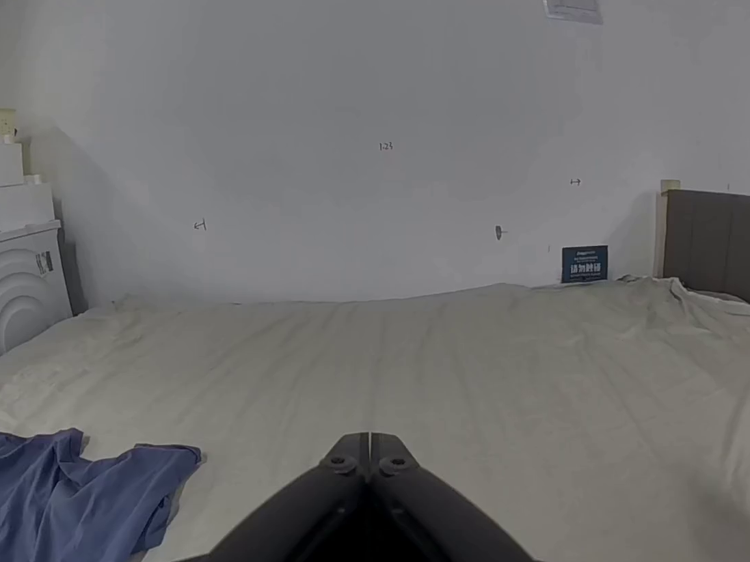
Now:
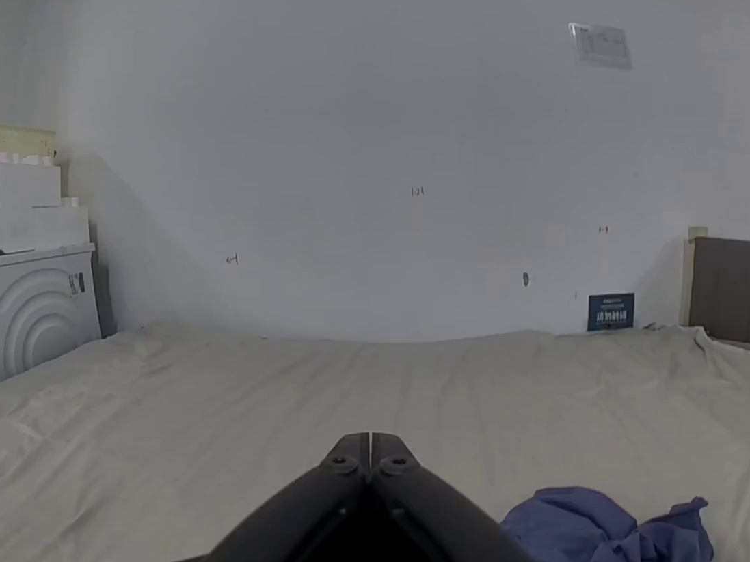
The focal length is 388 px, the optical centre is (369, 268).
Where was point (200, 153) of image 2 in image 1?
[163, 119]
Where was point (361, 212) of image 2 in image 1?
[329, 169]
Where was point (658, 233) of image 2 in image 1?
[630, 186]
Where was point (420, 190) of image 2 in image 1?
[389, 145]
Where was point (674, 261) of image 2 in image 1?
[647, 214]
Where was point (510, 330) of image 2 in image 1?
[484, 284]
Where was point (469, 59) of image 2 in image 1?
[436, 13]
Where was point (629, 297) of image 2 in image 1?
[602, 249]
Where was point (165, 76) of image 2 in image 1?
[124, 43]
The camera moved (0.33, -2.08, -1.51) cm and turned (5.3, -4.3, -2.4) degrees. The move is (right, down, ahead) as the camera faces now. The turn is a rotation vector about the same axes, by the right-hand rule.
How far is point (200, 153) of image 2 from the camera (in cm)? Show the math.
In image 1: (163, 119)
Lens distortion: too large to triangulate
Estimated depth ~ 126.9 cm
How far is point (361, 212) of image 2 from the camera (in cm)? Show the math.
In image 1: (329, 169)
Lens distortion: small
Without the rotation = (329, 169) rotated by (-5.3, 4.3, 2.4) degrees = (362, 206)
Parallax in y = 206 - 212 = -6 px, too small to triangulate
Estimated depth ~ 120.8 cm
